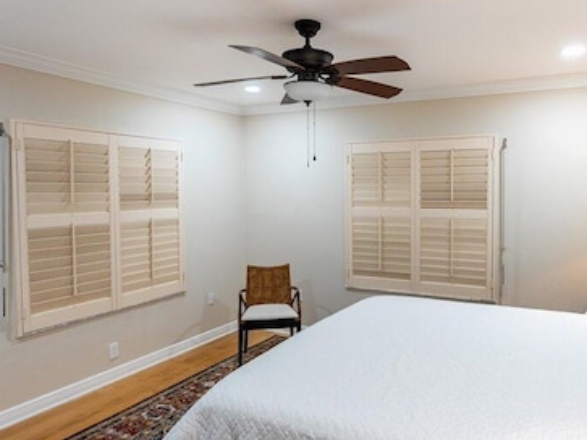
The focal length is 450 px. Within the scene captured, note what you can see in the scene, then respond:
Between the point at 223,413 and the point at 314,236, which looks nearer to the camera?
the point at 223,413

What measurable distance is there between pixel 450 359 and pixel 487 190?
2142 mm

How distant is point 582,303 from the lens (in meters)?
3.41

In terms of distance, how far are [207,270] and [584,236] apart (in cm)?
354

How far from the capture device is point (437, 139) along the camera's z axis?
395cm

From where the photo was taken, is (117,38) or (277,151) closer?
(117,38)

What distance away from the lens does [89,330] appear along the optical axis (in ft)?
12.4

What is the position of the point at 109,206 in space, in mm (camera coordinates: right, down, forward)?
(-1433, -119, 3830)

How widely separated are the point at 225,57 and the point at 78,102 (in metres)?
1.25

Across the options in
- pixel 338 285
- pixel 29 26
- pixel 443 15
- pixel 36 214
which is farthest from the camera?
pixel 338 285

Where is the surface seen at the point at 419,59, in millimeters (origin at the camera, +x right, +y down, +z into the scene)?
(901, -1140, 3039)

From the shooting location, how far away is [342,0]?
215 cm

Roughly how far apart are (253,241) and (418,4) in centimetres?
350

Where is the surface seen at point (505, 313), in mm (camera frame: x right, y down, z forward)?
(1368, 596, 2739)

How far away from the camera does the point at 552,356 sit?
1991mm

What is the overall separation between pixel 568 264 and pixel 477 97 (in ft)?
5.33

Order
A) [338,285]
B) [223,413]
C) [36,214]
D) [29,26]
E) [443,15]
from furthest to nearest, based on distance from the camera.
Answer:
[338,285], [36,214], [29,26], [443,15], [223,413]

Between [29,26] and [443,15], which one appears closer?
[443,15]

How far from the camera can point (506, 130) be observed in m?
3.66

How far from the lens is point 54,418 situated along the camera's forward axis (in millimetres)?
3393

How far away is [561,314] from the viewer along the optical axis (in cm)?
268

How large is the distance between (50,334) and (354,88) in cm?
278

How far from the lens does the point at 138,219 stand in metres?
4.06
